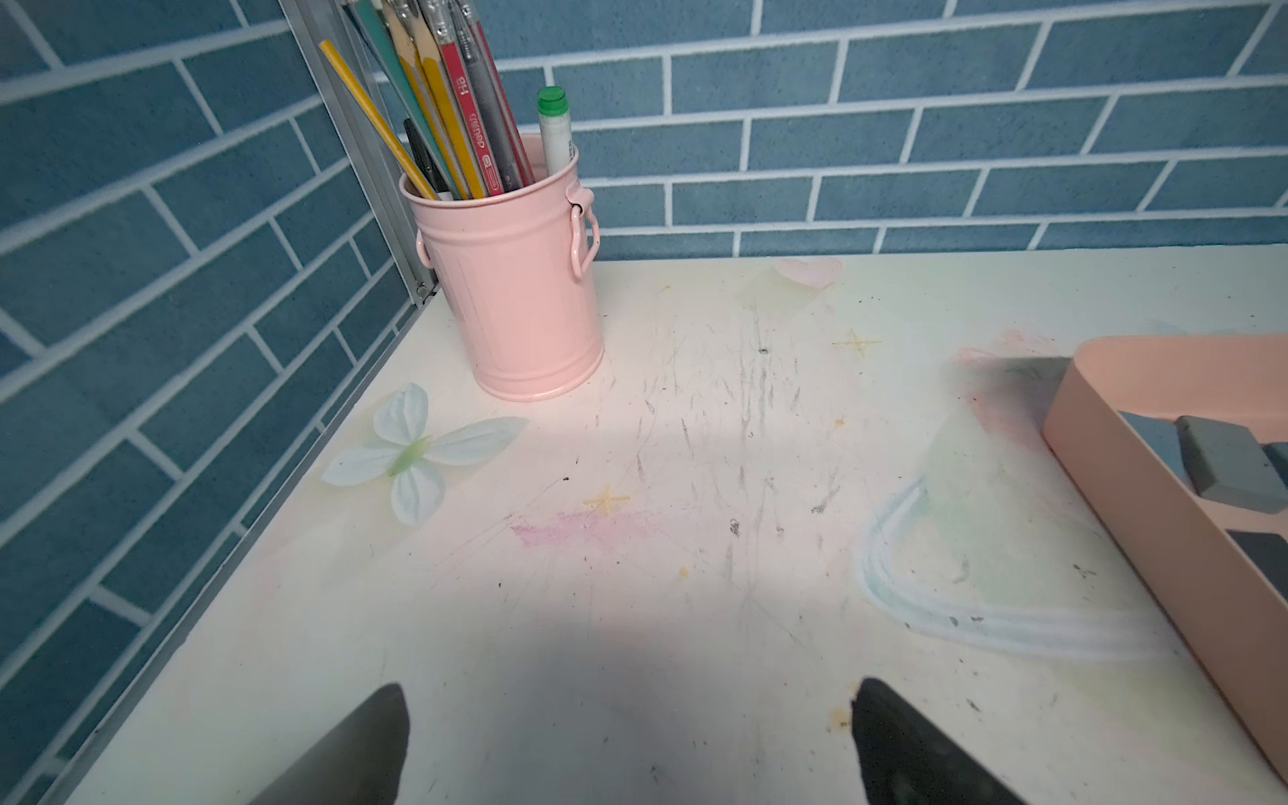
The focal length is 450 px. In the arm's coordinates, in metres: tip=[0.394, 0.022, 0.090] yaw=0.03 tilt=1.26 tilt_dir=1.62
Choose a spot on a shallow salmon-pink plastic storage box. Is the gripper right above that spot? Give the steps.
Shallow salmon-pink plastic storage box: at (1120, 387)
Spot straight below the gripper: (645, 775)
Gap right in the image ~ 0.253 m
Gap up in the image ~ 0.149 m
Image right, in the arm's axes = (cos(yaw), sin(yaw)) = (cos(0.03), sin(0.03)) = (1.000, 0.030)
Image up, in the arm's axes = (-sin(yaw), cos(yaw)) = (-0.030, 1.000)
Move = gap right * image right + gap up * image up = 0.253 * (1.000, 0.030) + 0.149 * (-0.030, 1.000) = (0.249, 0.157) m
Target = tip + move = (0.394, 0.022) + (0.249, 0.157) = (0.643, 0.179) m
Distance to move = sqrt(0.249**2 + 0.157**2) = 0.294 m
Lined up (within 0.02 m)? 0.294 >= 0.02, so no
